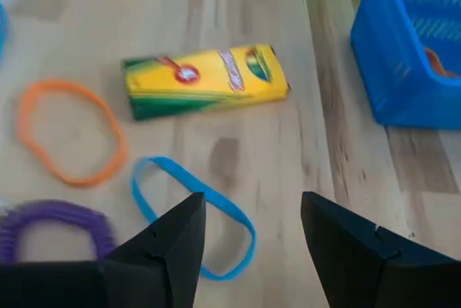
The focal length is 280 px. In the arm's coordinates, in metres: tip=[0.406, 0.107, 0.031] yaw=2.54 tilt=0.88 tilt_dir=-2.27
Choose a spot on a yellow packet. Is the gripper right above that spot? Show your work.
Yellow packet: pixel (206, 79)
Spot straight below the gripper: (244, 225)
Offset right in the picture: about -0.024 m
Offset up in the picture: about 0.083 m
Picture right, in the arm's axes = (cos(yaw), sin(yaw)) = (cos(2.54), sin(2.54)) = (-0.824, 0.566)
Picture up, in the arm's axes = (-sin(yaw), cos(yaw)) = (-0.566, -0.824)
Move = offset right * picture right + offset up * picture up = -0.024 * (-0.824, 0.566) + 0.083 * (-0.566, -0.824) = (-0.027, -0.082) m
Goal = tip + move = (0.406, 0.107) + (-0.027, -0.082) = (0.379, 0.025) m
Distance to move = sqrt((-0.027)^2 + (-0.082)^2) = 0.086 m
Lined up (within 0.02 m)? 0.086 >= 0.02, so no
